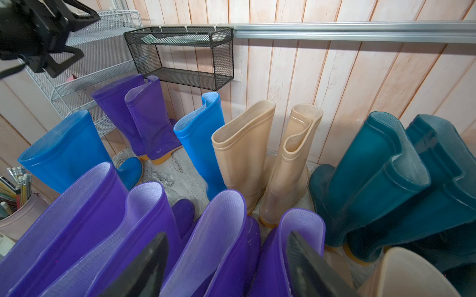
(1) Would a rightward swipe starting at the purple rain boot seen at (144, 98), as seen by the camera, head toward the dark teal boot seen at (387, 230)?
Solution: Yes.
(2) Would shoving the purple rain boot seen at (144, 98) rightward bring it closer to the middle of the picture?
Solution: Yes.
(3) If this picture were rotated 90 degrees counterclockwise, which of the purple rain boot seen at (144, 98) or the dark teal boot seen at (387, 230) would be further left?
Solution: The purple rain boot.
